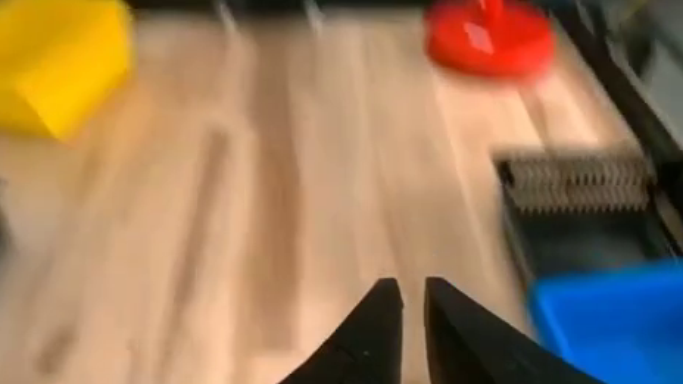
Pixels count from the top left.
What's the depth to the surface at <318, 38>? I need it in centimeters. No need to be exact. 58 cm
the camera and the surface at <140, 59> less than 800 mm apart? yes
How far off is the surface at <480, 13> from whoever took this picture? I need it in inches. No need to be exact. 22 in
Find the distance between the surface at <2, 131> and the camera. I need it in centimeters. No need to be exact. 46 cm
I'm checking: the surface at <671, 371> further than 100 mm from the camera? yes
